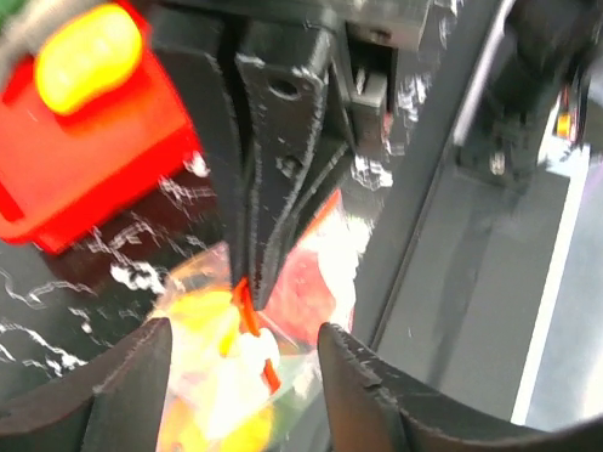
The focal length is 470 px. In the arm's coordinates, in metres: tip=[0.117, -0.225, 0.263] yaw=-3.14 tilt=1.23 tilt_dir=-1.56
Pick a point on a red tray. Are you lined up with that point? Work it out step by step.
Red tray: at (45, 176)
Going straight down, the gripper lands at: (246, 356)
Error right in the picture ≈ -0.205 m
Error up in the picture ≈ 0.215 m
Picture right, in the arm's axes = (cos(yaw), sin(yaw)) = (cos(-3.14), sin(-3.14)) = (-1.000, -0.002)
Picture up, in the arm's axes = (-sin(yaw), cos(yaw)) = (0.002, -1.000)
Move = error right × picture right + error up × picture up = -0.205 × (-1.000, -0.002) + 0.215 × (0.002, -1.000) = (0.205, -0.215) m
Target = tip + move = (0.117, -0.225) + (0.205, -0.215) = (0.322, -0.440) m
Length of the move = √(0.205² + (-0.215)²) = 0.297 m
Lined up (within 0.02 m)? 0.297 ≥ 0.02, so no
